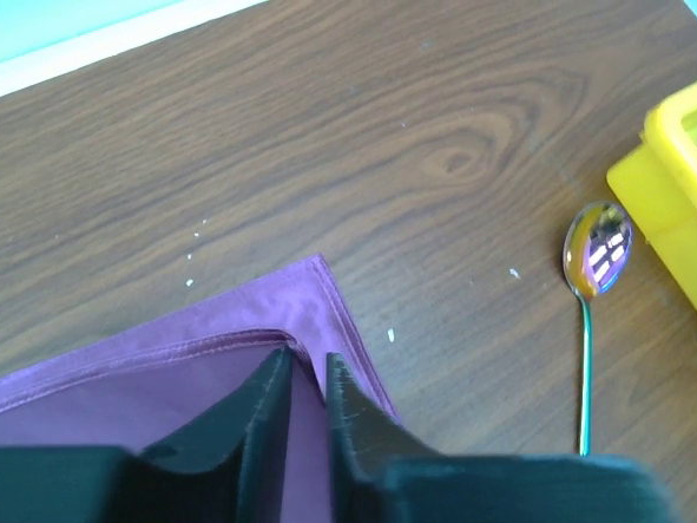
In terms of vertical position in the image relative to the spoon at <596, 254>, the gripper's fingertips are further down.
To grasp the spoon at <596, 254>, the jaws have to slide right.
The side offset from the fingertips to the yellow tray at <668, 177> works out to 20 cm to the right.
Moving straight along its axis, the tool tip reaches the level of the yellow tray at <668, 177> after 14 cm.
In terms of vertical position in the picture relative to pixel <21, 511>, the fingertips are further up.
